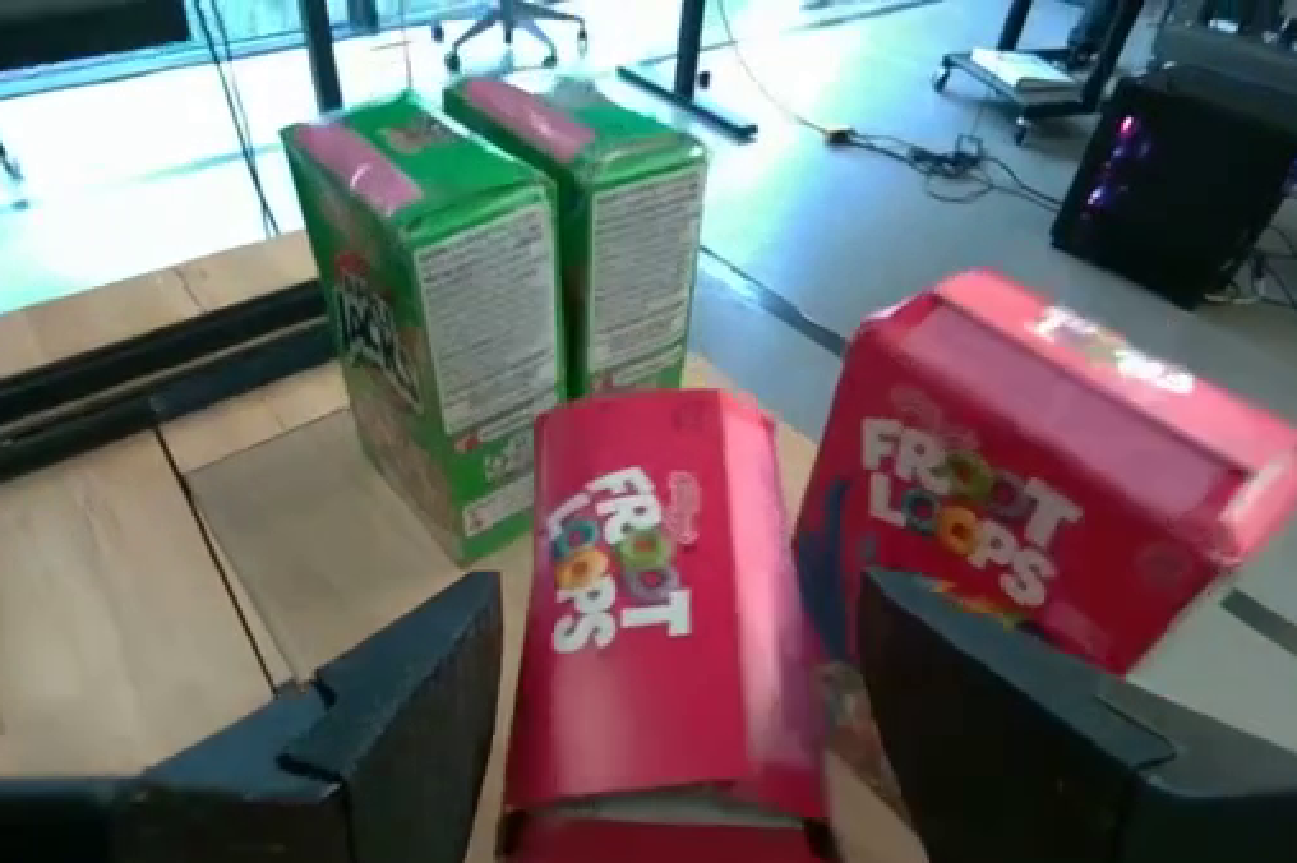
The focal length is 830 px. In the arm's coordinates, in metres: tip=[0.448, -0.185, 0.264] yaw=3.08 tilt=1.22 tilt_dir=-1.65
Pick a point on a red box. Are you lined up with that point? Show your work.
Red box: pixel (657, 614)
Going straight down, the gripper lands at: (691, 601)
Error right in the picture ≈ -0.005 m
Error up in the picture ≈ -0.007 m
Picture right, in the arm's axes = (cos(yaw), sin(yaw)) = (cos(3.08), sin(3.08)) = (-0.998, 0.062)
Picture up, in the arm's axes = (-sin(yaw), cos(yaw)) = (-0.062, -0.998)
Move = error right * picture right + error up * picture up = -0.005 * (-0.998, 0.062) + (-0.007) * (-0.062, -0.998) = (0.005, 0.007) m
Goal = tip + move = (0.448, -0.185) + (0.005, 0.007) = (0.453, -0.178) m
Length of the move = sqrt(0.005^2 + 0.007^2) = 0.009 m
Lined up (within 0.02 m)? 0.009 < 0.02, so yes
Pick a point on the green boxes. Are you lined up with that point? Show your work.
Green boxes: pixel (494, 305)
Going straight down, the gripper lands at: (691, 601)
Error right in the picture ≈ -0.039 m
Error up in the picture ≈ 0.110 m
Picture right, in the arm's axes = (cos(yaw), sin(yaw)) = (cos(3.08), sin(3.08)) = (-0.998, 0.062)
Picture up, in the arm's axes = (-sin(yaw), cos(yaw)) = (-0.062, -0.998)
Move = error right * picture right + error up * picture up = -0.039 * (-0.998, 0.062) + 0.110 * (-0.062, -0.998) = (0.032, -0.112) m
Goal = tip + move = (0.448, -0.185) + (0.032, -0.112) = (0.480, -0.297) m
Length of the move = sqrt(0.032^2 + (-0.112)^2) = 0.116 m
Lined up (within 0.02 m)? 0.116 >= 0.02, so no
